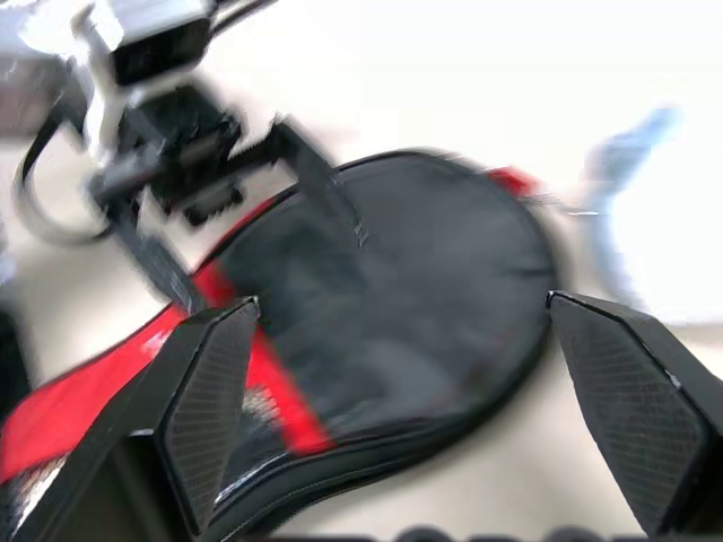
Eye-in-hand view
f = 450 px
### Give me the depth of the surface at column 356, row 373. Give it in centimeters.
Close to 20.6 centimeters.

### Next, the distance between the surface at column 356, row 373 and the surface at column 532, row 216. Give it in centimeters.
My estimate is 13.0 centimeters.

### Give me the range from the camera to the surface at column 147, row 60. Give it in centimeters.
Close to 17.5 centimeters.

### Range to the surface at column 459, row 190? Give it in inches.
It's 10.2 inches away.

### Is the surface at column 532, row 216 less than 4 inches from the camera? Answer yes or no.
no

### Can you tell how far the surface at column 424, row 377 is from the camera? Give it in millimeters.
Close to 201 millimeters.

